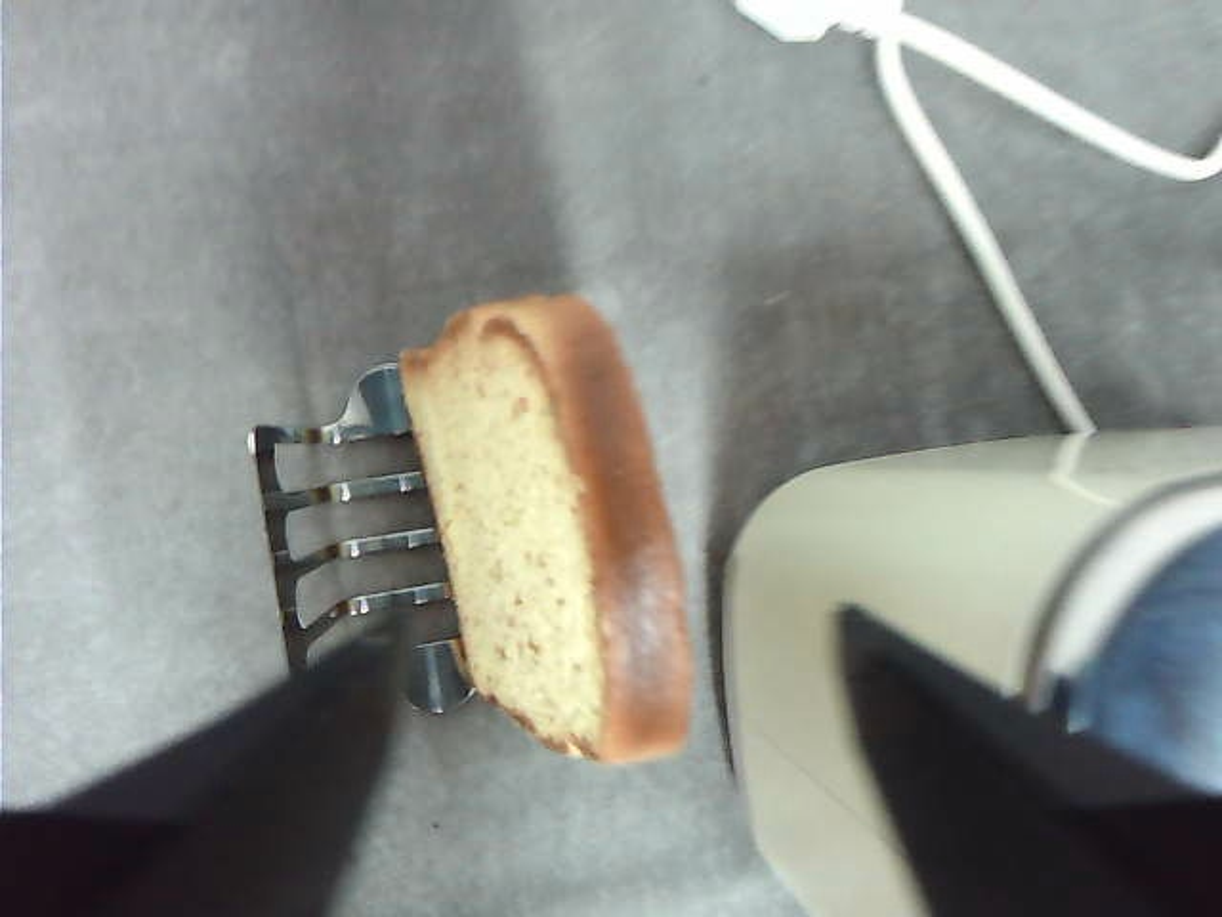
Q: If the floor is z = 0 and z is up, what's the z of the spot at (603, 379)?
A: 14.0 cm
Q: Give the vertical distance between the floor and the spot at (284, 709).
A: 21.2 cm
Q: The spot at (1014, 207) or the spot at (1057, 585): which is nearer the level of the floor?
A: the spot at (1014, 207)
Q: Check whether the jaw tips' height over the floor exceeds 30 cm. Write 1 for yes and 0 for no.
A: 0
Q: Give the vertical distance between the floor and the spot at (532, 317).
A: 13.0 cm
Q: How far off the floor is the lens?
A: 30.6 cm
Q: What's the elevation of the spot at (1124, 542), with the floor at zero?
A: 18.0 cm
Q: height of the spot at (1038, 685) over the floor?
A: 17.9 cm
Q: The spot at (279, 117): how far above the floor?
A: 0.0 cm
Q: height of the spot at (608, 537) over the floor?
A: 14.6 cm
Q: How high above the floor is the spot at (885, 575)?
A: 12.8 cm
